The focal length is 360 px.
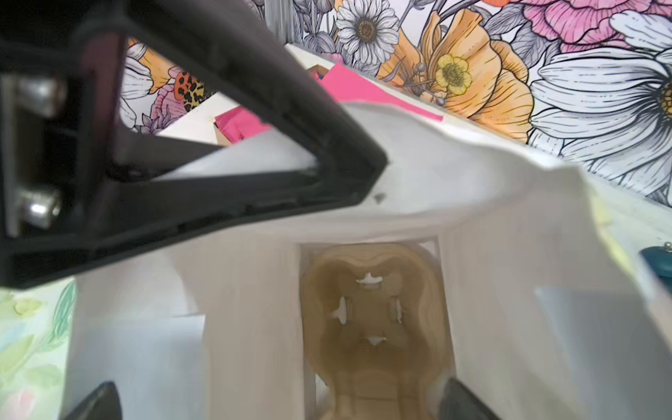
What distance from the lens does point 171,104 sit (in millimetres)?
605

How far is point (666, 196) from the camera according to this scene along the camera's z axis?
0.54 m

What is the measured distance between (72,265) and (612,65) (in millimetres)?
589

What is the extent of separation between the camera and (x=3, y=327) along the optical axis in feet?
1.17

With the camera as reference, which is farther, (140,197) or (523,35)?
(523,35)

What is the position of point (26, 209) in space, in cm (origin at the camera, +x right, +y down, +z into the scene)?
(-5.1, 0.0, 5.2)

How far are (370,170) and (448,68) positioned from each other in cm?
58.2

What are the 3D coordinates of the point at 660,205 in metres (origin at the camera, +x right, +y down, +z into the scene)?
(0.415, -0.008, 0.541)

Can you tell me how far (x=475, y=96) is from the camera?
0.60 m

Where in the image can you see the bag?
(513,234)

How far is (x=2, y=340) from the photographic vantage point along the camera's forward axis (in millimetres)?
349

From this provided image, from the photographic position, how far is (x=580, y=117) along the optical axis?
0.54 m

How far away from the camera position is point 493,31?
0.53 metres

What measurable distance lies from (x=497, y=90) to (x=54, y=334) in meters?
0.66

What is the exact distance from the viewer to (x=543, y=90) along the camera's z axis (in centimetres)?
54.0

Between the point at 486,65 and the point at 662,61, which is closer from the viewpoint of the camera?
the point at 662,61

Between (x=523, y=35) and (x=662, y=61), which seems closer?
(x=662, y=61)

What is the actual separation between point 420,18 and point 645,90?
288 millimetres
